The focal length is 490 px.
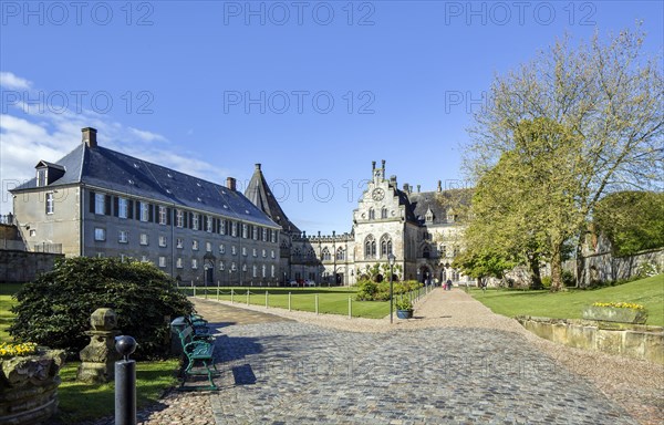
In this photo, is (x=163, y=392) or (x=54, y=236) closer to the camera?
(x=163, y=392)

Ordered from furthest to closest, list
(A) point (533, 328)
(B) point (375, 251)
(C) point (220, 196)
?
(B) point (375, 251) > (C) point (220, 196) > (A) point (533, 328)

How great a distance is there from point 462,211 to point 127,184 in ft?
97.4

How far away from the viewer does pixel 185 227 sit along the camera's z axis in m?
51.6

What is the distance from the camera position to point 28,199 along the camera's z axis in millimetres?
41062

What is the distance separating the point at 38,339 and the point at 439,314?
1804 cm

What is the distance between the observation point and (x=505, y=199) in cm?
3120

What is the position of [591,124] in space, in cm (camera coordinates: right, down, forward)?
(1537, -521, 2888)

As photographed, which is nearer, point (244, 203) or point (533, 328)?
point (533, 328)

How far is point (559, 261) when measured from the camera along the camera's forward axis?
105ft

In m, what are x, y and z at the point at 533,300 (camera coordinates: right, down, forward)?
(11.73, 5.11, 28.31)

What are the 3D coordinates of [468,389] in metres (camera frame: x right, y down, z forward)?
(2.43, 3.14, 8.68)

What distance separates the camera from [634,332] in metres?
12.3

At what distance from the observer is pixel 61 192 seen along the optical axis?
3962 centimetres

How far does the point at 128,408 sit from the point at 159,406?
14.2ft

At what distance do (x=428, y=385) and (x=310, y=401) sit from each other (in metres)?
2.33

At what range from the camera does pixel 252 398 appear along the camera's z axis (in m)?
8.05

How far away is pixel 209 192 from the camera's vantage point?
61219mm

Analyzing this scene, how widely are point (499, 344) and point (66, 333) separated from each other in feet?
36.5

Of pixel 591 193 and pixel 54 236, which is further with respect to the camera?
pixel 54 236

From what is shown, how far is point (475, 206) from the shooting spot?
1280 inches

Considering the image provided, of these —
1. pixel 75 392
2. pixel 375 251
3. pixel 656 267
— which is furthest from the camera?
pixel 375 251

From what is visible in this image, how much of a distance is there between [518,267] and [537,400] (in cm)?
5477
